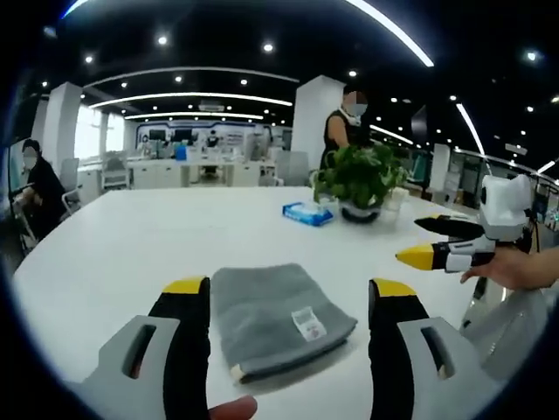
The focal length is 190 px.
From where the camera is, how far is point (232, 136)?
217.42 inches

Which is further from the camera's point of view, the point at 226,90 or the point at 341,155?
the point at 226,90

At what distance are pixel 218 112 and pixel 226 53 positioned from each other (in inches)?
120.18

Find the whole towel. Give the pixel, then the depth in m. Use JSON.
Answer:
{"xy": [275, 318], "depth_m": 0.195}

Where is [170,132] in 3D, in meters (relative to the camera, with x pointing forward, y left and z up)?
(4.550, 3.552, 2.162)

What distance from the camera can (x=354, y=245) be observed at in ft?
1.64

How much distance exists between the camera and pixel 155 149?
13.876 ft

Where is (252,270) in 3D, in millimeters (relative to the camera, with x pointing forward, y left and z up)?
(281, 55, -108)

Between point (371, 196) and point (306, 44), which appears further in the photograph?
point (306, 44)

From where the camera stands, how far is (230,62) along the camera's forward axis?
2.74m

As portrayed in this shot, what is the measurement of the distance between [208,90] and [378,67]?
423.6 cm

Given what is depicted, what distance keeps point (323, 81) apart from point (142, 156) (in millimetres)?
5102

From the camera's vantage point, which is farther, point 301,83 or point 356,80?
point 301,83

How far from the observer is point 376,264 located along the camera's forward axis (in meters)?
0.40

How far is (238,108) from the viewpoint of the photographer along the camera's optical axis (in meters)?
5.42

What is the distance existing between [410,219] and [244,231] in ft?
2.59

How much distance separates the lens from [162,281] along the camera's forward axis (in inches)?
10.48

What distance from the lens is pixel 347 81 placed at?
10.988 ft
